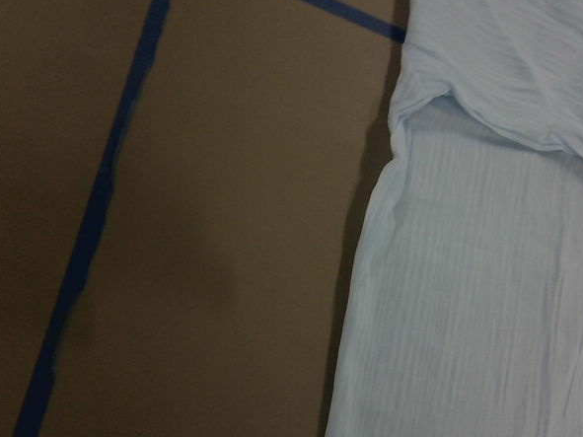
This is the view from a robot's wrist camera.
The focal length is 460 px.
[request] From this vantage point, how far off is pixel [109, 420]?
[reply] 20.7 centimeters, roughly.
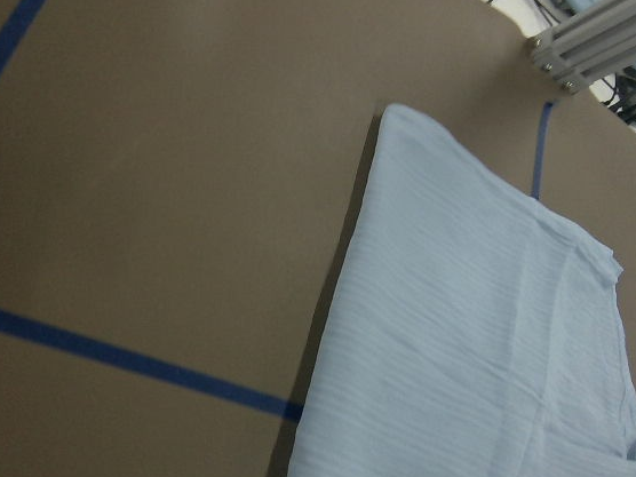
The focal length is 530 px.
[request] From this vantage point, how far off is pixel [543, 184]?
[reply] 48.4 centimeters, roughly.
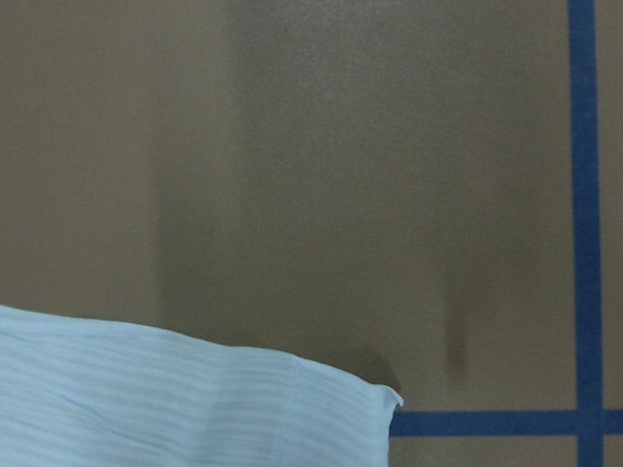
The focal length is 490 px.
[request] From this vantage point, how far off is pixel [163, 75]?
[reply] 19.4 centimeters, roughly.
